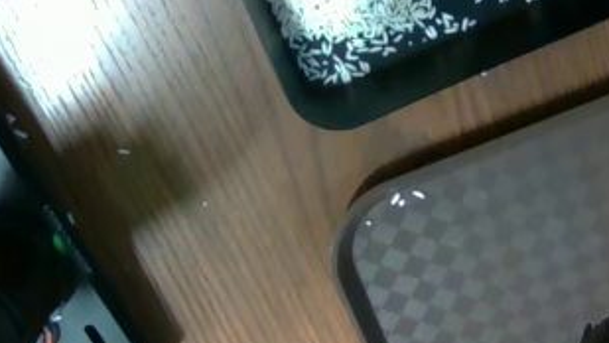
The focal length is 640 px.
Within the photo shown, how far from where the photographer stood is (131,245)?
0.354 meters

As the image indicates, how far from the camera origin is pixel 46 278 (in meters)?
0.321

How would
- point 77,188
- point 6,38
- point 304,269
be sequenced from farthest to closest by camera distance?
1. point 304,269
2. point 77,188
3. point 6,38

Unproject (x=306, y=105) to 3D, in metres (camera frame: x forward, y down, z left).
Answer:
(0.320, -0.033, -0.001)

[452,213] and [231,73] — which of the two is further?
[452,213]

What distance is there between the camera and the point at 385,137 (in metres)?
0.341

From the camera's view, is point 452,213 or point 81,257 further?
point 452,213

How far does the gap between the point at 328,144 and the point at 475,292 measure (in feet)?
0.414

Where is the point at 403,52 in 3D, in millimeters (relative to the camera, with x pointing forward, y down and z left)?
(322, -60, -49)

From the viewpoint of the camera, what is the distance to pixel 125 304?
0.366 m

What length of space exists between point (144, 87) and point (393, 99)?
12.5cm

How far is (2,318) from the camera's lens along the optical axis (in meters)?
0.278

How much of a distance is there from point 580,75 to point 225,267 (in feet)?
0.711

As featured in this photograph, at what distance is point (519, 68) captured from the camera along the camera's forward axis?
0.333 meters

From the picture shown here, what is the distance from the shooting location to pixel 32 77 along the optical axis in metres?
0.314

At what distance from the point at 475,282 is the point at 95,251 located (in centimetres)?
21.6

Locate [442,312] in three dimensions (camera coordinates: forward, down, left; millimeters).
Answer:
(382, 81, -80)

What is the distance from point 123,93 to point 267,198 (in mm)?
94

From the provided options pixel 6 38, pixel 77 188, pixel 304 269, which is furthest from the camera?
pixel 304 269

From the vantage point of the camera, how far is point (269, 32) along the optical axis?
0.307 metres

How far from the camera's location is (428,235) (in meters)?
0.363

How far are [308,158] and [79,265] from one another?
0.130 m

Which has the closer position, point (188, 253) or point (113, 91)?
point (113, 91)
